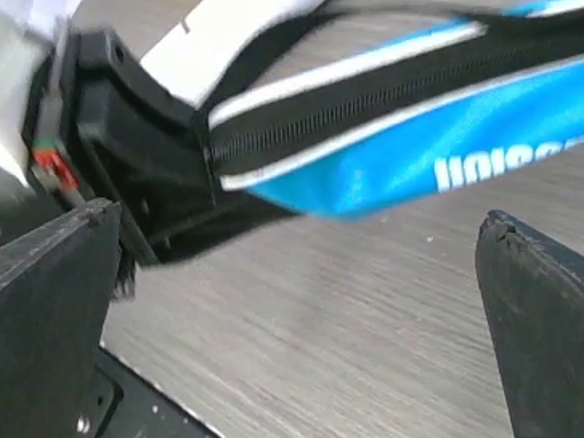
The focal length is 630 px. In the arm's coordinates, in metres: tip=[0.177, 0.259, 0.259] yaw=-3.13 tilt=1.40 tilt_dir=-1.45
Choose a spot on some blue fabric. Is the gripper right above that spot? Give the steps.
Blue fabric: at (480, 137)
Going straight down, the gripper lands at: (539, 368)
Gap right in the picture ≈ 0.027 m (measured in the arm's xy plane; from this camera angle, the point appears left of the landing spot)
Gap up in the picture ≈ 0.055 m
Picture right, in the arm's axes = (cos(yaw), sin(yaw)) = (cos(-3.13), sin(-3.13)) = (-1.000, -0.012)
Picture up, in the arm's axes = (-sin(yaw), cos(yaw)) = (0.012, -1.000)
Move = gap right * picture right + gap up * picture up = 0.027 * (-1.000, -0.012) + 0.055 * (0.012, -1.000) = (-0.026, -0.055) m
Target = tip + move = (0.177, 0.259) + (-0.026, -0.055) = (0.151, 0.204) m
Length of the move = sqrt((-0.026)^2 + (-0.055)^2) = 0.061 m
Lined up (within 0.02 m)? 0.061 >= 0.02, so no
